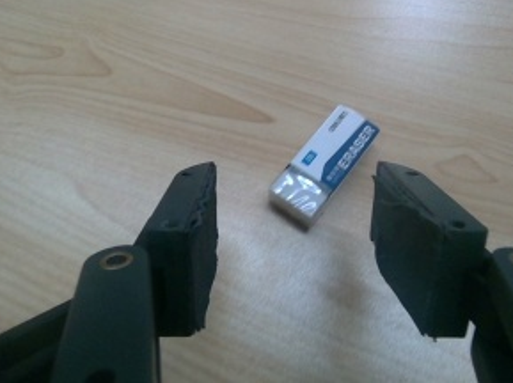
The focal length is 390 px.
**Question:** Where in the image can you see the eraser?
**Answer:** column 323, row 164

